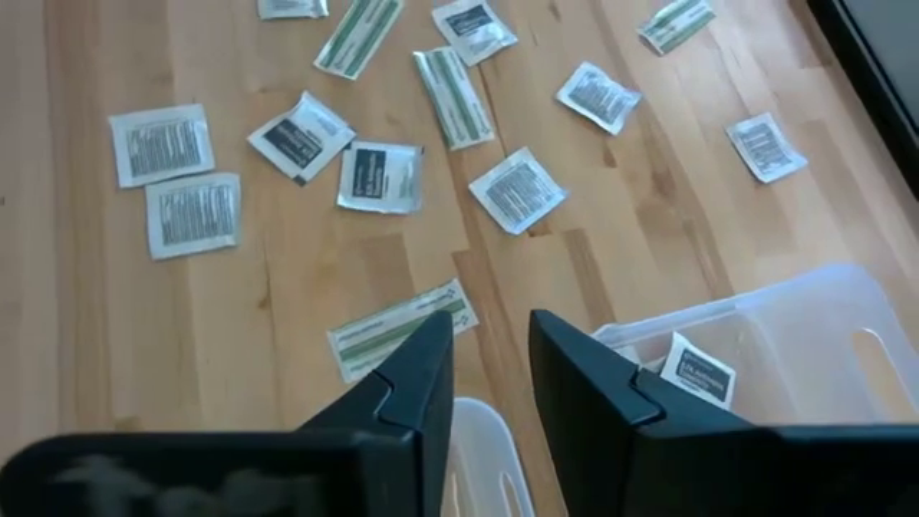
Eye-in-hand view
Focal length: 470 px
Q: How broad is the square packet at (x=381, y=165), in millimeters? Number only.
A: 54
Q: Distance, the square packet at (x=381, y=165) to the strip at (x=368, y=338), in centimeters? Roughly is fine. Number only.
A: 12
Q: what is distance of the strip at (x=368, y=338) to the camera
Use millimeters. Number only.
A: 288
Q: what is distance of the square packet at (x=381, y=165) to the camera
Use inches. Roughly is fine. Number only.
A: 13
